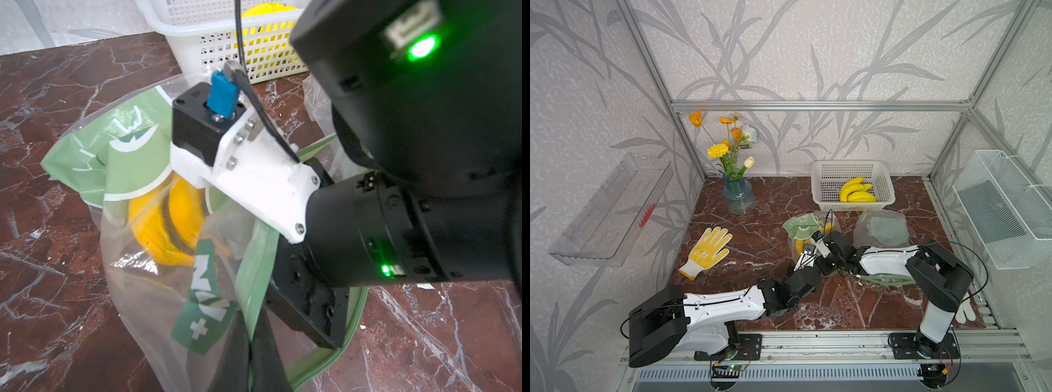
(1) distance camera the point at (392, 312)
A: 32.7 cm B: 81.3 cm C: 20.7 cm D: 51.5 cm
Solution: C: 20.7 cm
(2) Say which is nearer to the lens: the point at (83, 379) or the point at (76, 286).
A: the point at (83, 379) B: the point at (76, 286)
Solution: A: the point at (83, 379)
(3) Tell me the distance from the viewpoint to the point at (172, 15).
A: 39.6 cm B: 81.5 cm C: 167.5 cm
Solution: A: 39.6 cm
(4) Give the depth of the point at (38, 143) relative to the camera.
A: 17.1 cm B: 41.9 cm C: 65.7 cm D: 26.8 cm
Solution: D: 26.8 cm
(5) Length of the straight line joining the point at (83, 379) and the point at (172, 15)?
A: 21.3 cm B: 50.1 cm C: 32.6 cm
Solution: B: 50.1 cm
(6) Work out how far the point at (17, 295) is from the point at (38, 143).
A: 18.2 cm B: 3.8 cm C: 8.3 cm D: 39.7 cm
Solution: A: 18.2 cm
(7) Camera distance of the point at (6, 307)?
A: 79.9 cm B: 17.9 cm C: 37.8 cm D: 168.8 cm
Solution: B: 17.9 cm
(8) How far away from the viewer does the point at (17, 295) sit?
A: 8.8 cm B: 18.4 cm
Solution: B: 18.4 cm
